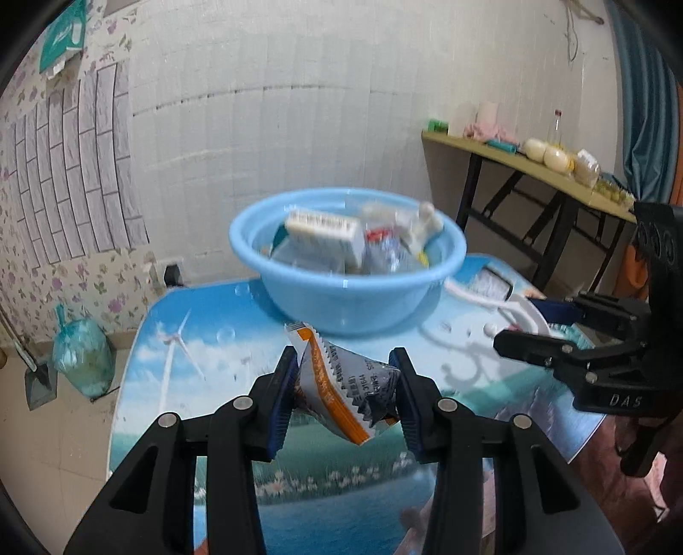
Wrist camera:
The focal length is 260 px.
Looking at the point at 399,334 and the side table at 534,167, what sits nearer the lens is the point at 399,334.
From the lens, the picture-printed table at 192,342 is about 244 mm away.
The point at 166,426 lies at roughly 59 mm from the camera.
Checking the point at 410,295 against the point at 222,258, the farther from the camera turns out to be the point at 222,258.
The z-distance from the camera to the point at 266,363 is 232 mm.
